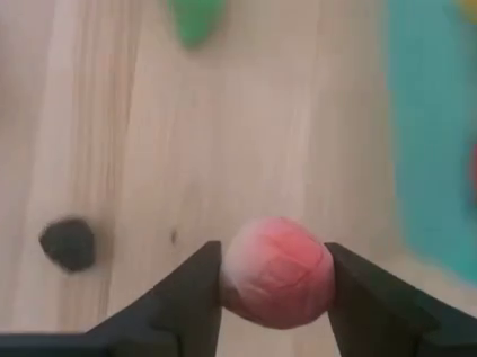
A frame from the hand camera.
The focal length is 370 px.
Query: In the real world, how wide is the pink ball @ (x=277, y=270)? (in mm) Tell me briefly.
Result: Probably around 27 millimetres.
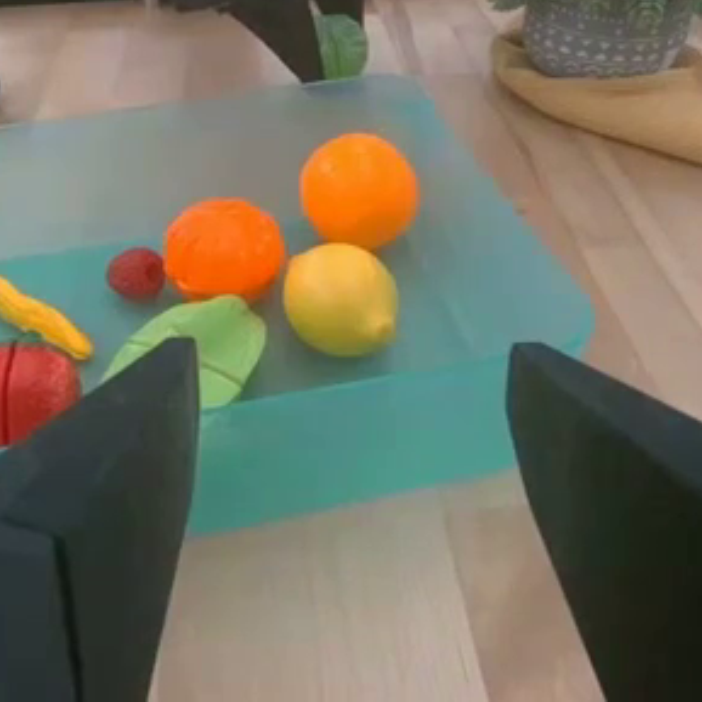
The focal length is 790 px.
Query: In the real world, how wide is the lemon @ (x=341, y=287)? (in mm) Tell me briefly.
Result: Probably around 43 millimetres.
